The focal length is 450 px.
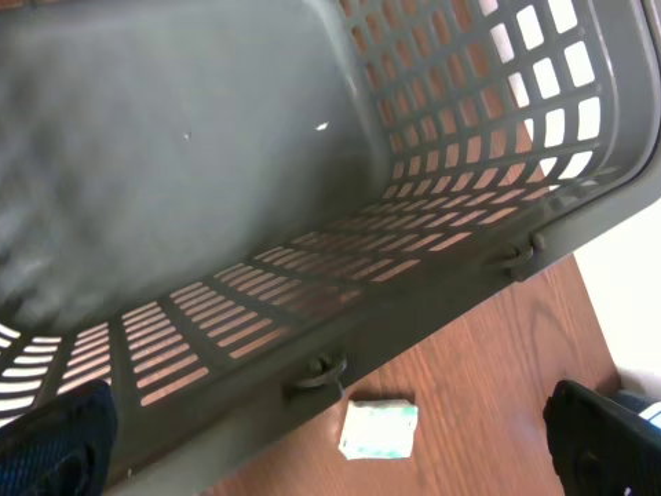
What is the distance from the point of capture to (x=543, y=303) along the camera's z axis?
0.596 m

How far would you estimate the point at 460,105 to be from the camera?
353 mm

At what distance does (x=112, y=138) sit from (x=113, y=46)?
75 mm

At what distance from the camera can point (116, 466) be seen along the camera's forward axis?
12.4 cm

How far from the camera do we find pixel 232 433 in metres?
0.136

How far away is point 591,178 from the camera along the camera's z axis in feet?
0.777

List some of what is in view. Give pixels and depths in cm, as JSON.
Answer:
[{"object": "teal packet", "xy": [379, 427], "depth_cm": 44.1}, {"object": "grey basket", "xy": [298, 166], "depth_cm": 42.3}]

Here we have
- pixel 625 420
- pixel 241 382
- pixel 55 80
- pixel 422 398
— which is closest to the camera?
pixel 625 420

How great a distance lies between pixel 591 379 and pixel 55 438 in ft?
2.331

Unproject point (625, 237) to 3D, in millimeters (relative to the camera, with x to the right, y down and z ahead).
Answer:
(368, -13, 556)

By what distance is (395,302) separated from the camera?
165 mm

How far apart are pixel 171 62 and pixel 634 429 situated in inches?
15.74

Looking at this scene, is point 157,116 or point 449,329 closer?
point 157,116

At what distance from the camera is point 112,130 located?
0.354 meters

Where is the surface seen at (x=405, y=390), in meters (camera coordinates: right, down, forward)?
(0.083, 0.157, 0.493)

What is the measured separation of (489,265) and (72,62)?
0.344m

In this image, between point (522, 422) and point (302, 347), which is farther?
point (522, 422)

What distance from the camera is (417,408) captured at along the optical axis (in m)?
0.463
